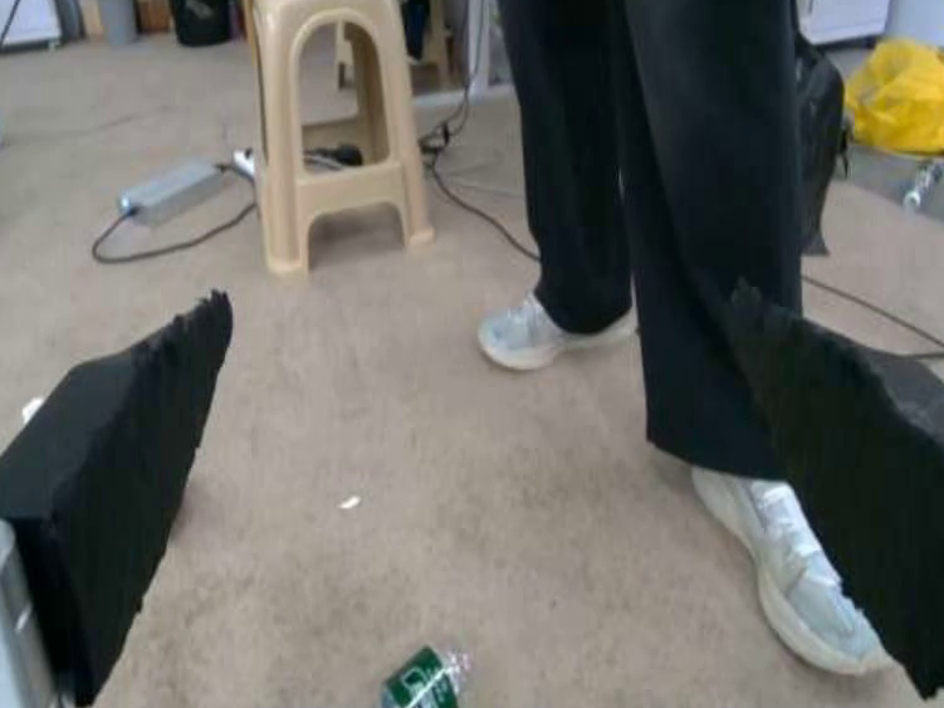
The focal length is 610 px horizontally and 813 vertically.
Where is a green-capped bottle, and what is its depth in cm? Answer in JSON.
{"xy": [426, 689], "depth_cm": 57.6}
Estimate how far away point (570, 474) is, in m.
0.859
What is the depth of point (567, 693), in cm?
62.9
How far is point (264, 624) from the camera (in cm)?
70.4
